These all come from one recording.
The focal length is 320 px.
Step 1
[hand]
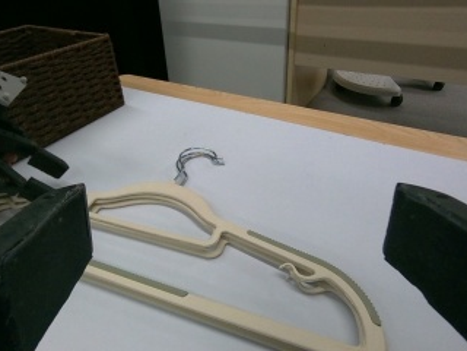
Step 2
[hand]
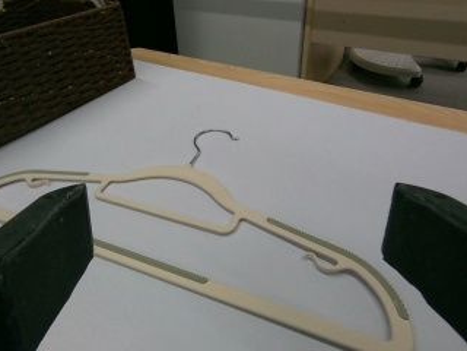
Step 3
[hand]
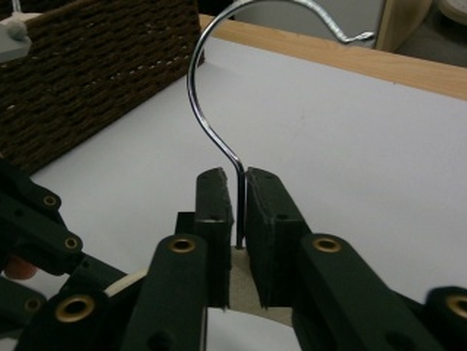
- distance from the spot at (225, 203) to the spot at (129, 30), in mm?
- It comes to 293 mm.
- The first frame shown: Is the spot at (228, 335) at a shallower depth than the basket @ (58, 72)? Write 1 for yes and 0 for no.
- 1
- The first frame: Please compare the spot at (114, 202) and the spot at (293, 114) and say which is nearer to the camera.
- The spot at (114, 202) is closer.
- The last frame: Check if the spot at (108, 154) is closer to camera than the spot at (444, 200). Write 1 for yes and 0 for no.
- 0
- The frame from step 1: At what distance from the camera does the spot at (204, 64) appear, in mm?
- Depth: 1670 mm.
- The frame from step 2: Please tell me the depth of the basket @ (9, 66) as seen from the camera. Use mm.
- The camera is 369 mm from the basket @ (9, 66).
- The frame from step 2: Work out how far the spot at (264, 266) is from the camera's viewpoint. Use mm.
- Roughly 247 mm from the viewpoint.
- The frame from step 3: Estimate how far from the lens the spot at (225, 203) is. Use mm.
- The depth is 85 mm.
